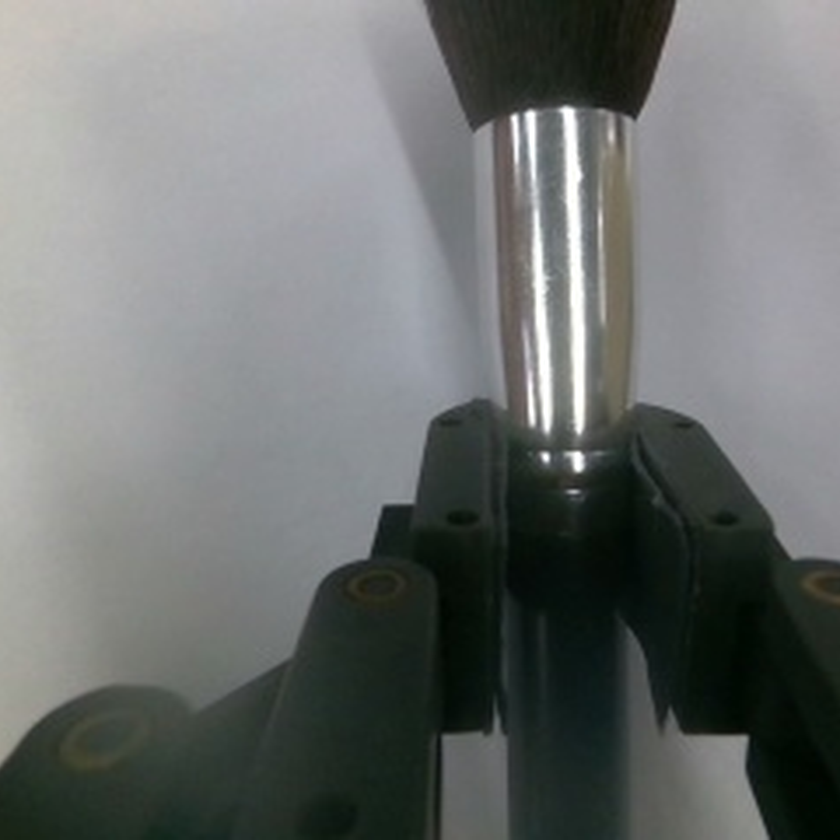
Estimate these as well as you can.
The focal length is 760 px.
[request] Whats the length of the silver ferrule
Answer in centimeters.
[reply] 4
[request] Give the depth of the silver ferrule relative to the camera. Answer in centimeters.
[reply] 8
